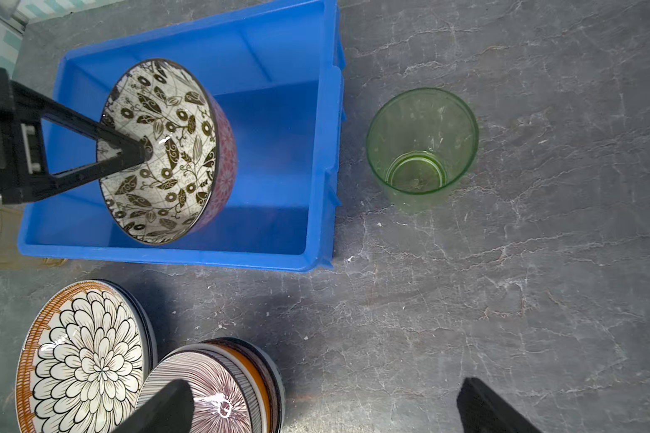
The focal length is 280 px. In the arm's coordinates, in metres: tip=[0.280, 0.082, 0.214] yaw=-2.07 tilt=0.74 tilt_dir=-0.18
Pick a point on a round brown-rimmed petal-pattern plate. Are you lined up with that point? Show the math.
Round brown-rimmed petal-pattern plate: at (83, 366)
Going straight down, the gripper lands at: (378, 338)
Error right in the image ≈ -0.382 m
Error up in the image ≈ -0.039 m
Image right, in the arm's axes = (cos(yaw), sin(yaw)) = (cos(-2.07), sin(-2.07)) = (-0.479, -0.878)
Image up, in the arm's axes = (-sin(yaw), cos(yaw)) = (0.878, -0.479)
Move = error right × image right + error up × image up = -0.382 × (-0.479, -0.878) + (-0.039) × (0.878, -0.479) = (0.149, 0.354) m
Goal = tip + move = (0.280, 0.082) + (0.149, 0.354) = (0.429, 0.436) m
Distance to move = √(0.149² + 0.354²) = 0.384 m
Lined up (within 0.02 m)? 0.384 ≥ 0.02, so no
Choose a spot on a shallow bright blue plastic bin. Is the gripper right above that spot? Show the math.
Shallow bright blue plastic bin: at (264, 54)
Going straight down, the gripper lands at: (378, 338)
Error right in the image ≈ -0.109 m
Error up in the image ≈ 0.292 m
Image right, in the arm's axes = (cos(yaw), sin(yaw)) = (cos(-2.07), sin(-2.07)) = (-0.479, -0.878)
Image up, in the arm's axes = (-sin(yaw), cos(yaw)) = (0.878, -0.479)
Move = error right × image right + error up × image up = -0.109 × (-0.479, -0.878) + 0.292 × (0.878, -0.479) = (0.309, -0.044) m
Goal = tip + move = (0.280, 0.082) + (0.309, -0.044) = (0.589, 0.038) m
Distance to move = √(0.309² + (-0.044)²) = 0.312 m
Lined up (within 0.02 m)? 0.312 ≥ 0.02, so no
